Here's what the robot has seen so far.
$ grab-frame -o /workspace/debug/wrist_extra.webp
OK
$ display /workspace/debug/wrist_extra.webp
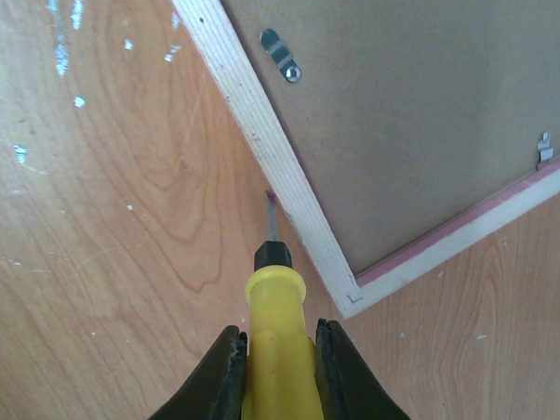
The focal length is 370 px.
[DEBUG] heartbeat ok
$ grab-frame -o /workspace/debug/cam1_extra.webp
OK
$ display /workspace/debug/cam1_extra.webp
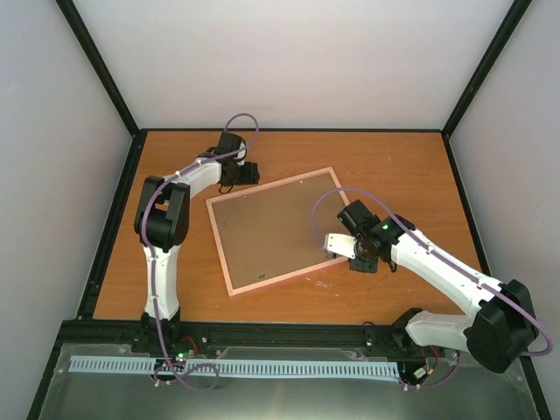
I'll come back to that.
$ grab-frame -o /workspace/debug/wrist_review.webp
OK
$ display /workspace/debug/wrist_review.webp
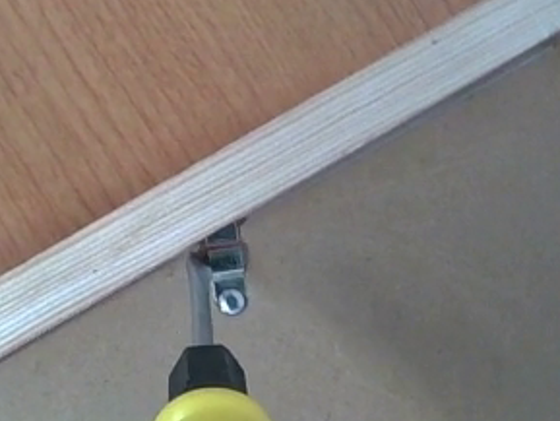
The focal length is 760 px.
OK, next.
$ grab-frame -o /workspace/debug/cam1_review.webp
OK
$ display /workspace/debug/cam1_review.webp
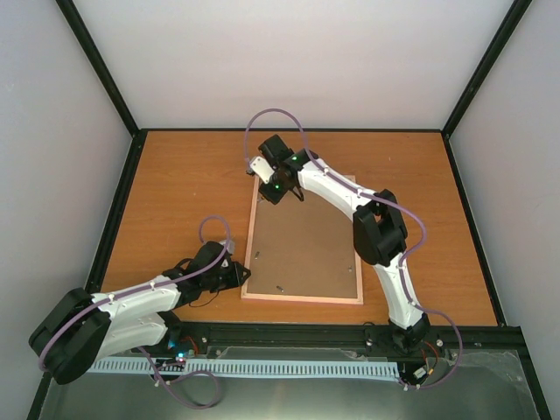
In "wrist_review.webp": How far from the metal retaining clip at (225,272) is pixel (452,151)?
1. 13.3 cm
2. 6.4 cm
2
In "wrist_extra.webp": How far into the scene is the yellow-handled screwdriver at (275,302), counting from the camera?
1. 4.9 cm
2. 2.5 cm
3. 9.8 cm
3
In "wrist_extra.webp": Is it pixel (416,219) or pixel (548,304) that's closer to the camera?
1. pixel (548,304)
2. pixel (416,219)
2
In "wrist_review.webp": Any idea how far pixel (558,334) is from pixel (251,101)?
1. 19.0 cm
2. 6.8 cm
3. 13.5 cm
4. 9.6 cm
4
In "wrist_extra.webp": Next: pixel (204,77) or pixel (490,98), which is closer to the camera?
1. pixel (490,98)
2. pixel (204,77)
2
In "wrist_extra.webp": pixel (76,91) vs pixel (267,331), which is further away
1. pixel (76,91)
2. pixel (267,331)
1
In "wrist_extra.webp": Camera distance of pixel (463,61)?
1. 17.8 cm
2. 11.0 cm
1
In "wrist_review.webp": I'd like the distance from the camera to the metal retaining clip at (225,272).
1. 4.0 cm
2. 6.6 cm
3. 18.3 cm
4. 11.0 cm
3
